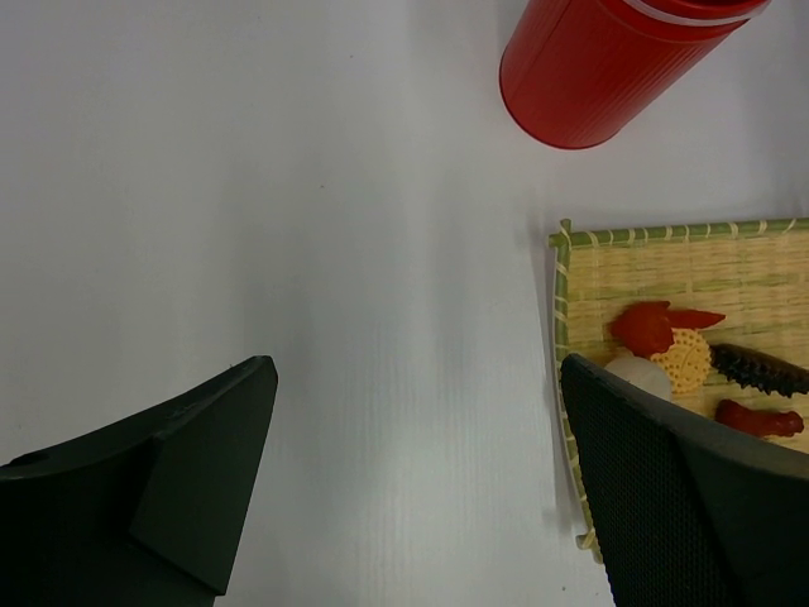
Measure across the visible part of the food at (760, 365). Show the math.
True size ≈ 2.2 cm
Endpoints: (754, 386), (764, 354)
Size in the image = sqrt((764 - 754)^2 + (386 - 354)^2) = 34 px
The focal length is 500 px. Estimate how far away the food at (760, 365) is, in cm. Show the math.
Distance from the camera = focal length * true size / size in the image = 500 * 2.2 / 34 = 32.4 cm
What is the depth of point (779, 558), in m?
0.060
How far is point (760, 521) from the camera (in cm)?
6.2
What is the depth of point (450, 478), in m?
0.331
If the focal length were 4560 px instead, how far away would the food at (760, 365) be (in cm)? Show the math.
Distance from the camera = focal length * true size / size in the image = 4560 * 2.2 / 34 = 295.1 cm
